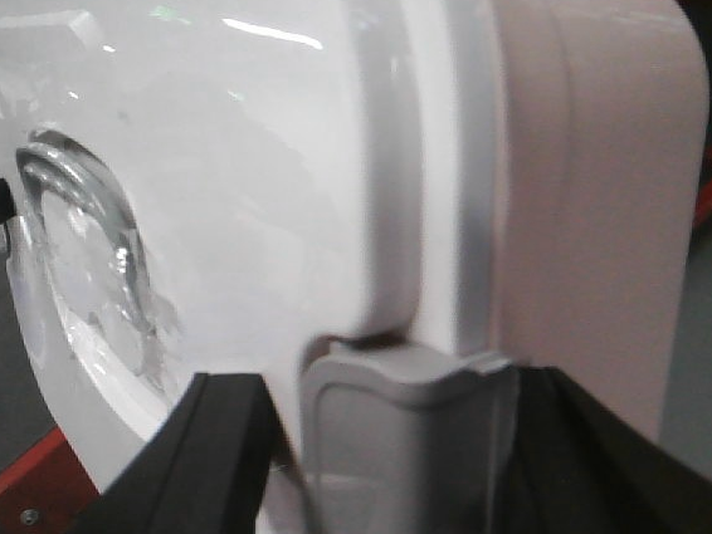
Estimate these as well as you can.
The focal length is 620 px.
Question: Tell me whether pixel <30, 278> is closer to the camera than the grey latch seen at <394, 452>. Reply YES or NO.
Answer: NO.

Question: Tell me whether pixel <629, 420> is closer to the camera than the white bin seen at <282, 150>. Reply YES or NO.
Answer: NO.

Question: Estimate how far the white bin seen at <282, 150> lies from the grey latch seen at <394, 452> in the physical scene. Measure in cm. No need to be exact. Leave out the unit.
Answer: 5

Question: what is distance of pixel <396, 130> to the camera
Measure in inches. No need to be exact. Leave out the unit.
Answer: 3

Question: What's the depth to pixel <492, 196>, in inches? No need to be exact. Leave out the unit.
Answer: 3

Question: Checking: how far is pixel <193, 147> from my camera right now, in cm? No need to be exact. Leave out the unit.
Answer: 12

